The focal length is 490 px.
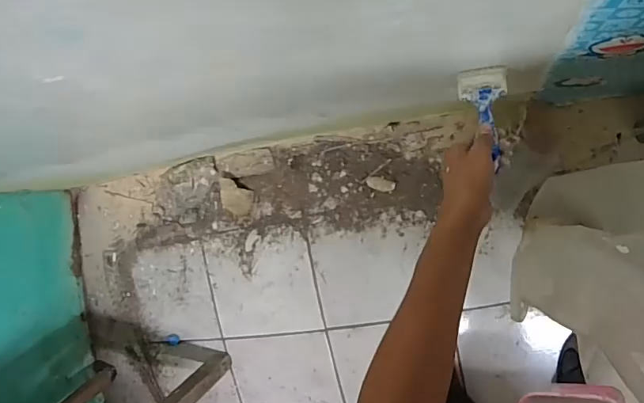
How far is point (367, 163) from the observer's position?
1115 millimetres

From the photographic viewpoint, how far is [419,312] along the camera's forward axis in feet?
1.52

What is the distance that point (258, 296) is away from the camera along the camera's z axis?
48.32 inches

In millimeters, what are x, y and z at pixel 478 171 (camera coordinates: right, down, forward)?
(165, -32, 495)

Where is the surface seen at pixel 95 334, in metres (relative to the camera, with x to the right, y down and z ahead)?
(-0.773, 0.420, 1.439)

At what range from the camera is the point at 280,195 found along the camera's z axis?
118.5cm

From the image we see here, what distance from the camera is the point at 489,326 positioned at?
107.8 cm

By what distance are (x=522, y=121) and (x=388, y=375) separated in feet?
2.33

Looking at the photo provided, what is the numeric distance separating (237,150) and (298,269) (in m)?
0.33

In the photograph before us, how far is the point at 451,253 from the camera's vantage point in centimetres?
47.2

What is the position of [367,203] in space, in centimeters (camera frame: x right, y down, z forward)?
(10.5, 0.4, 111.9)

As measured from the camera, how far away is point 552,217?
0.75m

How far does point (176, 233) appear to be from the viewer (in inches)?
51.46

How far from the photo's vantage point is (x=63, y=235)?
1.38m
